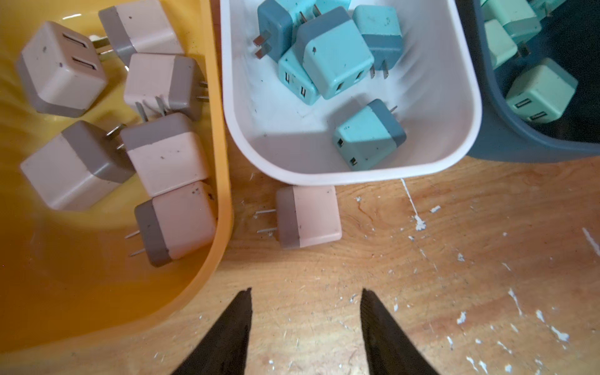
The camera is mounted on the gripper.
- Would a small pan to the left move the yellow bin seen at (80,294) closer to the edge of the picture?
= no
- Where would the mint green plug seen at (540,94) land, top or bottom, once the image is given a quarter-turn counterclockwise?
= top
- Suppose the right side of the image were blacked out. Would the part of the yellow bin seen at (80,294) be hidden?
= no
